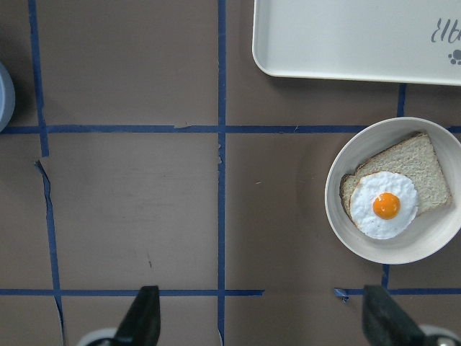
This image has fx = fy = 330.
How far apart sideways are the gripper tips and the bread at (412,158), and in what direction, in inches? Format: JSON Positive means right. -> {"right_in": 9}
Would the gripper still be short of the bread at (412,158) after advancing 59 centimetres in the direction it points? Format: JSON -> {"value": false}
